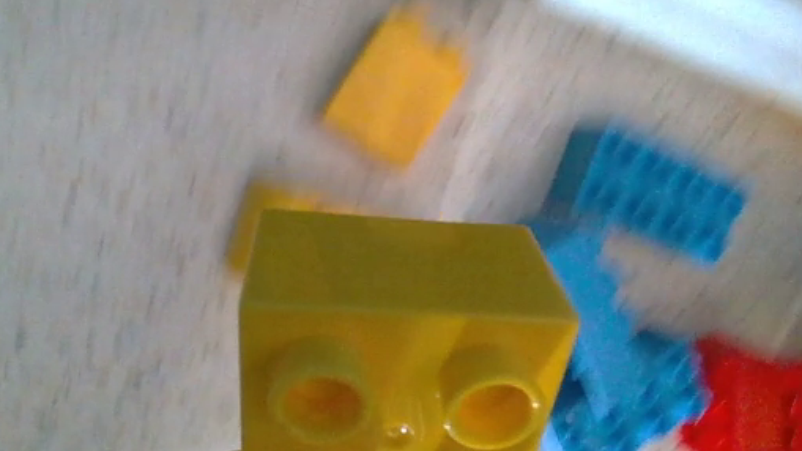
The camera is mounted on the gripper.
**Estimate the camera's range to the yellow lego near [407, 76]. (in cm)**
Somewhere near 18.5 centimeters.

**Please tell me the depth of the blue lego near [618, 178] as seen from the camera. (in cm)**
Roughly 20.3 centimeters from the viewpoint.

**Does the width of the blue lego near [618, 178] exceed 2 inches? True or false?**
false

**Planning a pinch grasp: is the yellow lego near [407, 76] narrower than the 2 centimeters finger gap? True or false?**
false

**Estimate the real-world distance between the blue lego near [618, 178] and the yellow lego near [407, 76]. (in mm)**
approx 79 millimeters

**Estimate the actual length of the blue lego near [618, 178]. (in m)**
Somewhere around 0.066 meters.

